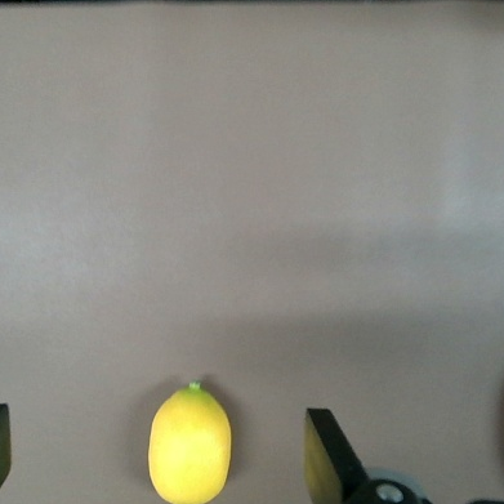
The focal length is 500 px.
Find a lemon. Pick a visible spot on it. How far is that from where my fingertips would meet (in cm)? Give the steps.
Where the fingertips would meet: pixel (158, 432), depth ≈ 16.4 cm
Lemon: pixel (190, 444), depth ≈ 35.6 cm
Ahead = object depth − fingertip depth = 35.6 − 16.4 = 19.2 cm
Right of the fingertips ≈ 1.1 cm
Down from the fingertips ≈ 8.1 cm
Total distance = √(ahead² + right² + down²) = √(19.2² + 1.1² + 8.1²) = 20.9 cm
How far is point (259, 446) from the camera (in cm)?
40.9
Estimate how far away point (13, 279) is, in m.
0.415
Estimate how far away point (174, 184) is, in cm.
41.4
